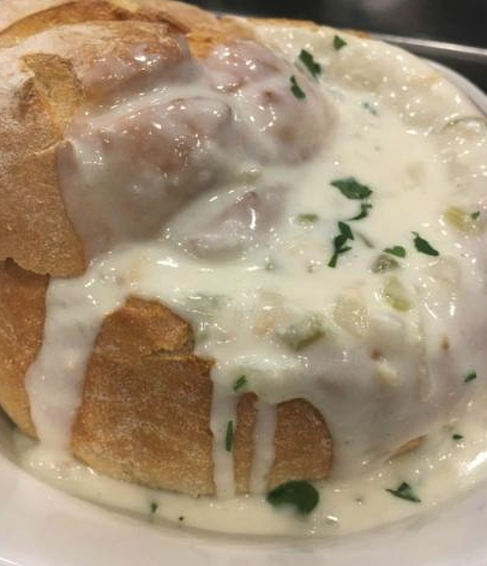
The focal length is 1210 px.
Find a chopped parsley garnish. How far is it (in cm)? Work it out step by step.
Pixel: (295, 497)
Edges: (268, 494), (318, 498)
Size in the image = √((318 - 268)² + (498 - 494)²) = 50 px
Real size ≈ 1.4 cm
Distance from the camera = focal length × real size / size in the image = 1210 × 1.4 / 50 = 33.9 cm
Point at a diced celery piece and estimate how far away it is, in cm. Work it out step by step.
Pixel: (302, 332)
Edges: (282, 341), (322, 325)
Size in the image = √((322 - 282)² + (341 - 325)²) = 43 px
Real size ≈ 1.2 cm
Distance from the camera = focal length × real size / size in the image = 1210 × 1.2 / 43 = 33.8 cm
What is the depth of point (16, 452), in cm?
35.6
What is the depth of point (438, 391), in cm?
34.8
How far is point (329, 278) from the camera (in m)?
0.344
